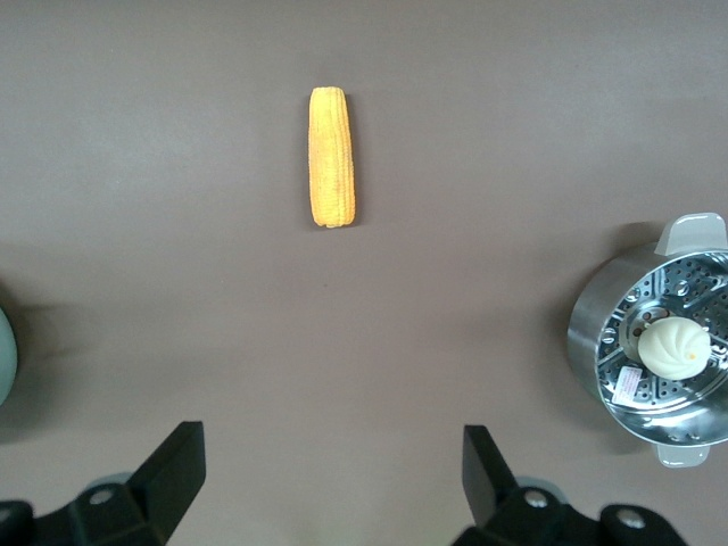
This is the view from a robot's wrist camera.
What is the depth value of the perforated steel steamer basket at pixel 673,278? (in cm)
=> 54.5 cm
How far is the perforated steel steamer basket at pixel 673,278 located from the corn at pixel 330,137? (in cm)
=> 45.6 cm
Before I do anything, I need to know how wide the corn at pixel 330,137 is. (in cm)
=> 4.8 cm
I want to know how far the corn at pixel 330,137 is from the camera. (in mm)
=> 477 mm
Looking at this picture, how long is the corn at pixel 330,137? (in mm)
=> 151 mm
